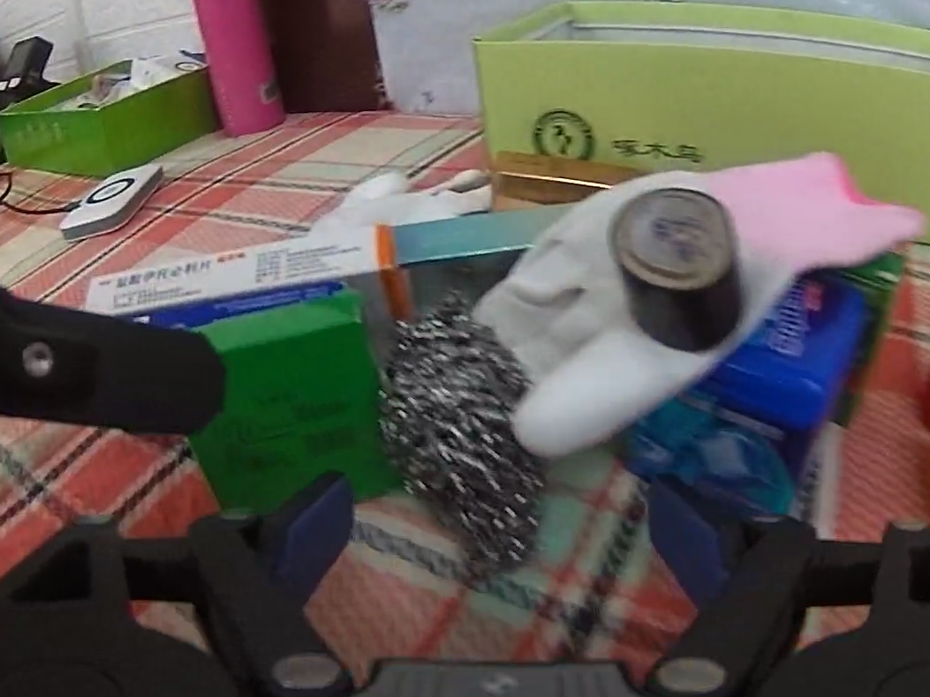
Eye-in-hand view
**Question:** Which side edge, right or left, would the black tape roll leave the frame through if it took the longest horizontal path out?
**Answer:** left

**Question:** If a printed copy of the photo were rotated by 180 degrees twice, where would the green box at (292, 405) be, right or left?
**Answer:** left

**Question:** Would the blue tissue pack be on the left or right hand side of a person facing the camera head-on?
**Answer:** left

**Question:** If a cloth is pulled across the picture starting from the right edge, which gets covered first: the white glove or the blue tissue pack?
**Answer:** the blue tissue pack

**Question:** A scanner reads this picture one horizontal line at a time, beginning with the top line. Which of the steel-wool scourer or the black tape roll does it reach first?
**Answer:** the black tape roll

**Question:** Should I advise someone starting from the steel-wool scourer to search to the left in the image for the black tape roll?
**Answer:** no

